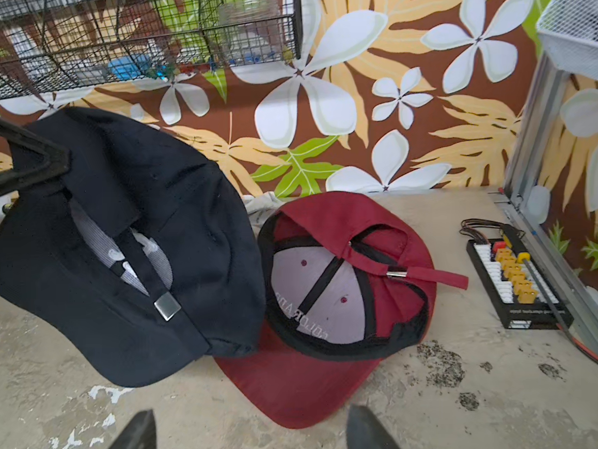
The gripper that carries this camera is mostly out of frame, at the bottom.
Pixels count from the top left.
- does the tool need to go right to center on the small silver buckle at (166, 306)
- No
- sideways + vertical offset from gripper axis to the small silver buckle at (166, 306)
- Left 69 mm, down 89 mm
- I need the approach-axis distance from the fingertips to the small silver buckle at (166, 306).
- 165 mm
